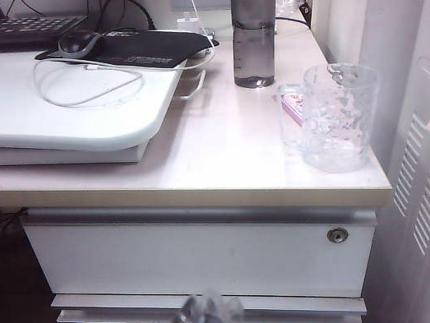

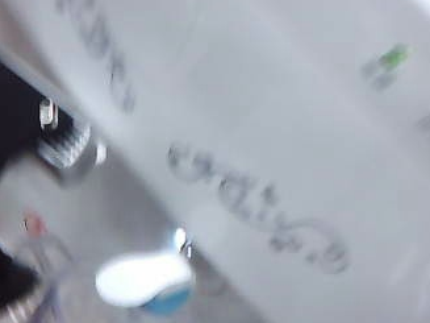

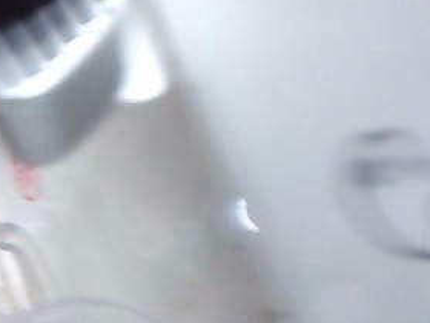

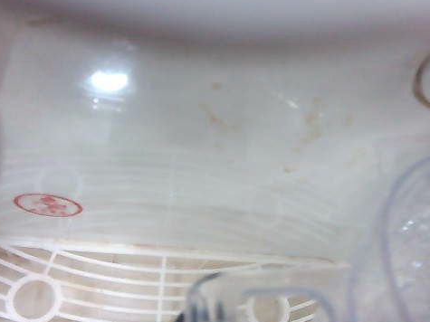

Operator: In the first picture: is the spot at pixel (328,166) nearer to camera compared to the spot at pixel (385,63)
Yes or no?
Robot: yes
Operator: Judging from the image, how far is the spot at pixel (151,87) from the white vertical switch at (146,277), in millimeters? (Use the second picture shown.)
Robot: 79 mm
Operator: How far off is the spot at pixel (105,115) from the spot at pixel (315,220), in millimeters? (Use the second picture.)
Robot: About 110 mm apart.
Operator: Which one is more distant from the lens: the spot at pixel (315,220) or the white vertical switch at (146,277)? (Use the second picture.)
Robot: The white vertical switch at (146,277) is the more distant one.
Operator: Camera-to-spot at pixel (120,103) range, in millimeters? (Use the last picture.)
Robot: Roughly 108 mm from the viewpoint.
